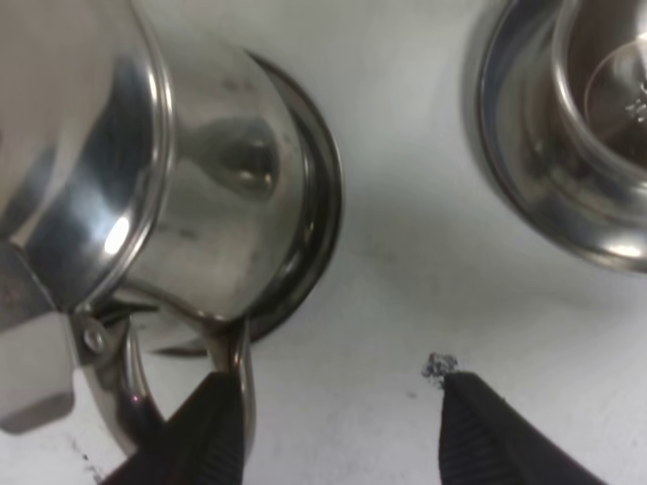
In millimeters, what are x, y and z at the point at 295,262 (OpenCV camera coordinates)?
(-9, 4, 175)

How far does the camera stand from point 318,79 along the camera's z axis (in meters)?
0.184

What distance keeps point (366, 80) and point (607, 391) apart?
0.108 metres

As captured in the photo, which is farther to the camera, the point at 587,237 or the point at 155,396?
the point at 155,396

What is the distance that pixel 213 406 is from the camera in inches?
4.07

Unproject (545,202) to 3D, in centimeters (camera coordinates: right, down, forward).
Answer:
(5.7, -1.2, 16.2)

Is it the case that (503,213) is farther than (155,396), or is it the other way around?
(155,396)

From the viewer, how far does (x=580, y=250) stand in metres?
0.161

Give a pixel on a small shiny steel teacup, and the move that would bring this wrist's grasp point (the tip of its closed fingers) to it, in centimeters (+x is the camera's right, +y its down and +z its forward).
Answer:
(607, 91), offset (7.0, -7.1, 3.9)

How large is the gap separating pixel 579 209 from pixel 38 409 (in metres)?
0.130

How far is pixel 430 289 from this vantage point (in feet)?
0.567

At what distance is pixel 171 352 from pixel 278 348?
35mm

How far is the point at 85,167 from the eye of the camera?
0.095m

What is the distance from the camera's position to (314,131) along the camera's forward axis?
179 mm

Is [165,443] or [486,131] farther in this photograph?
[486,131]

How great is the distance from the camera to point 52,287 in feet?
0.310

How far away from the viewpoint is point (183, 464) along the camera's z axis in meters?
0.086

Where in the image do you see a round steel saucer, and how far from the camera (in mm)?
(505, 132), 167 mm

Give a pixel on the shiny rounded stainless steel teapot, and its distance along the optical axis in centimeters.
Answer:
(193, 202), 10.9 centimeters

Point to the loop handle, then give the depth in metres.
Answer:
[241, 349], 0.177 metres

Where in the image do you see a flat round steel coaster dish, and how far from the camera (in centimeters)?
(321, 216), 17.7 centimeters
